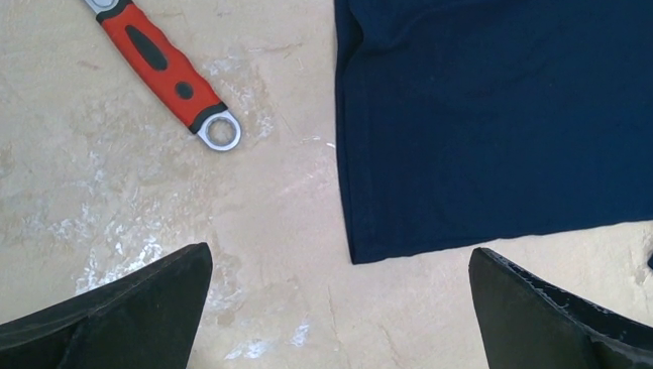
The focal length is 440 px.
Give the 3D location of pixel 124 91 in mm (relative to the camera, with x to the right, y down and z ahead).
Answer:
(-153, -71, 344)

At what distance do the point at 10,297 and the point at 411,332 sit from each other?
0.311 meters

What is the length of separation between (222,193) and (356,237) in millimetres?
117

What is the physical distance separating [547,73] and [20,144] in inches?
17.78

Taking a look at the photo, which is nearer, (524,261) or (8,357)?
(8,357)

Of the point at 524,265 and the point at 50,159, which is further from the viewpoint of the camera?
the point at 524,265

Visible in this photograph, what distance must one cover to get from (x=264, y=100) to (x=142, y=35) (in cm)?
10.0

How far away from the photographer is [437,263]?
15.38 inches

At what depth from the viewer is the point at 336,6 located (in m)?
0.372

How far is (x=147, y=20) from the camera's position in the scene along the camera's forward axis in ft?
1.103

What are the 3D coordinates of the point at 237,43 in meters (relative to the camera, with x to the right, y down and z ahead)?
(-0.072, -0.115, 0.360)

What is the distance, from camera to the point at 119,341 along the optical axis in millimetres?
96

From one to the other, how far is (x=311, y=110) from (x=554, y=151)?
0.243 metres

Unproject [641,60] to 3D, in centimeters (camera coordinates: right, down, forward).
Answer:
(33.7, -13.2, 43.6)

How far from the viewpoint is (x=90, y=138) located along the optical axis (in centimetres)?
33.9

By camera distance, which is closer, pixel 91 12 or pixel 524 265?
pixel 91 12

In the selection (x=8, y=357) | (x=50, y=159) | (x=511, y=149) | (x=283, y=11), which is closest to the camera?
(x=8, y=357)

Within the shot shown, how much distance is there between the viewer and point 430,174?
38.7 cm

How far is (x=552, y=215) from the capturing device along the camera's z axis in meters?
0.411

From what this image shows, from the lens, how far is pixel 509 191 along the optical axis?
402 mm

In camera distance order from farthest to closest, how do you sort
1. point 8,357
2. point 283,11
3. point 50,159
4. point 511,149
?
point 511,149 → point 283,11 → point 50,159 → point 8,357

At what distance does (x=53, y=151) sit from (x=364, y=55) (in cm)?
25.2

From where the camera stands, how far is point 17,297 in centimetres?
32.9
